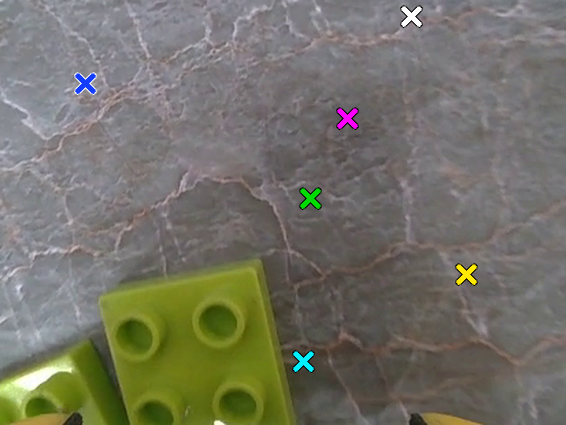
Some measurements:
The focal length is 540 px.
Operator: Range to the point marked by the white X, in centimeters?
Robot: 9.9cm
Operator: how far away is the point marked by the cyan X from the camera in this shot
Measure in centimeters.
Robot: 10.8cm
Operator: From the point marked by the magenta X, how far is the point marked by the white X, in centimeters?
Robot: 2.1cm
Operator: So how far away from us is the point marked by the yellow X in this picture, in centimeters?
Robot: 10.4cm
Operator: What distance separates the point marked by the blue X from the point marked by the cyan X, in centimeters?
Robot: 7.1cm
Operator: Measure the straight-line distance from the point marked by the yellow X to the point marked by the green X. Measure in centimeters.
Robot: 3.3cm
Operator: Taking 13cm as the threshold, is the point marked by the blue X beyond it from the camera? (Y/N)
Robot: N
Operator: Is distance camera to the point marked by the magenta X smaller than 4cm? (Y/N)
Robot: N
